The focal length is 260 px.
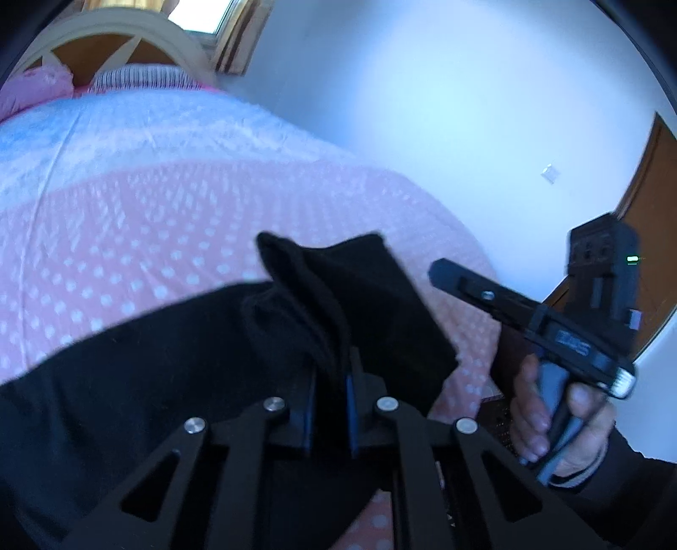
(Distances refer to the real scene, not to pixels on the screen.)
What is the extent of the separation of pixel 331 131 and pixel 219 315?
5.539 feet

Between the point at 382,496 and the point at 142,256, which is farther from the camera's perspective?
the point at 142,256

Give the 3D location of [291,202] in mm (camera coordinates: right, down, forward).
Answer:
(-47, -106, 301)

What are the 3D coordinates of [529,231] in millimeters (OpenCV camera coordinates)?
(868, -255, 867)

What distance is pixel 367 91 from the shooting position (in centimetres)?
123.3

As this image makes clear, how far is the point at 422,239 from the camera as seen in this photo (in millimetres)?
378

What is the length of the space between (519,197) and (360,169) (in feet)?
2.741

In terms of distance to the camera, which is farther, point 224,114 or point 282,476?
point 224,114

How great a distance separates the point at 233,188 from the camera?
0.277 meters

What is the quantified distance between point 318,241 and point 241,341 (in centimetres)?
14.6

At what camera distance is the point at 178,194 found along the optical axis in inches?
9.08

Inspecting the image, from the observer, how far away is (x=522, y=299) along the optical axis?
114 millimetres

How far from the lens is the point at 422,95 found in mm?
1047

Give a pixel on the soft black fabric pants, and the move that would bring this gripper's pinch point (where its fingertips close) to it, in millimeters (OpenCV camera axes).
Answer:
[177, 380], offset (-74, 9, -26)

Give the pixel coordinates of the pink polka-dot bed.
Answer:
(126,220)

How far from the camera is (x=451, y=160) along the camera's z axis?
3.463 ft

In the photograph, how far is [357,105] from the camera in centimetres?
130.3

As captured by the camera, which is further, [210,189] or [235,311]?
[210,189]

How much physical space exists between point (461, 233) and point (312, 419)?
58.4 centimetres
